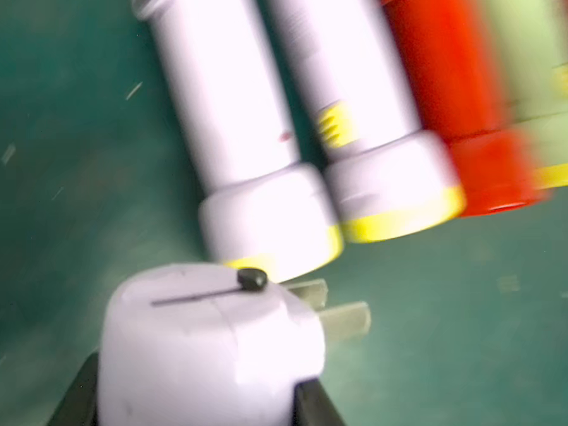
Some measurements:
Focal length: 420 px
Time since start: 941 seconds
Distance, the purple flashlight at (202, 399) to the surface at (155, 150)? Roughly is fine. 12 cm
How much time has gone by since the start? 941 seconds have gone by since the start.
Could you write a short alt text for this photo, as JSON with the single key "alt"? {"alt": "Close-up of a pale two-pronged plug next to a row of lilac, red and light green flashlight-like objects on a dark green surface"}
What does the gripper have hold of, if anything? A pale two-pronged plug
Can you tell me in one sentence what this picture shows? A pale plug-like object with two flat prongs is held above a dark green surface, beside a row of flashlight-shaped objects in pale lilac, red and light green.
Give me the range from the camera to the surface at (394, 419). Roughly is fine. 23 cm
